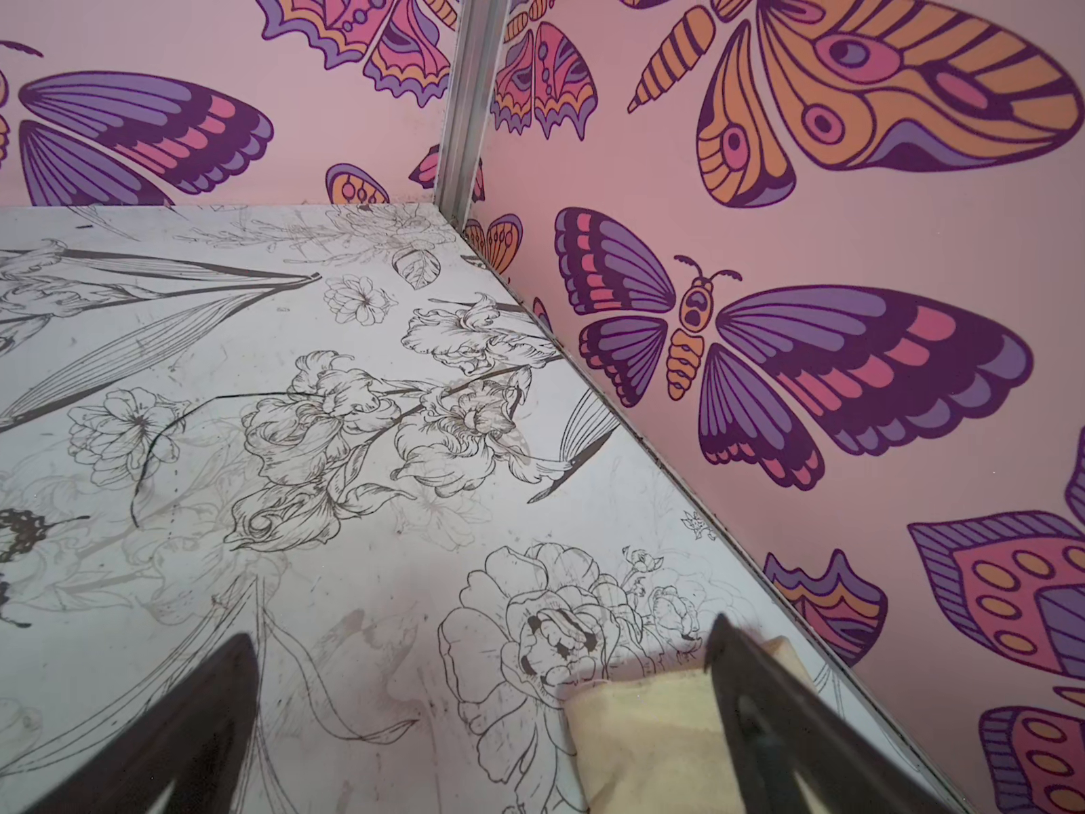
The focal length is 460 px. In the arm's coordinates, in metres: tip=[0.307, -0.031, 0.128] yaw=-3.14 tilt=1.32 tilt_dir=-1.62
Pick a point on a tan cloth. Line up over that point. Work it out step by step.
Tan cloth: at (655, 764)
Going straight down, the gripper lands at: (424, 795)
Error right in the image: about 0.092 m
Error up in the image: about 0.012 m
Image right, in the arm's axes = (cos(yaw), sin(yaw)) = (cos(-3.14), sin(-3.14)) = (-1.000, -0.002)
Image up, in the arm's axes = (-sin(yaw), cos(yaw)) = (0.002, -1.000)
Move = error right * image right + error up * image up = 0.092 * (-1.000, -0.002) + 0.012 * (0.002, -1.000) = (-0.092, -0.012) m
New position = tip + move = (0.307, -0.031) + (-0.092, -0.012) = (0.215, -0.043) m
Distance to move = sqrt((-0.092)^2 + (-0.012)^2) = 0.093 m
Lined up before moving (within 0.02 m)? 0.093 >= 0.02, so no
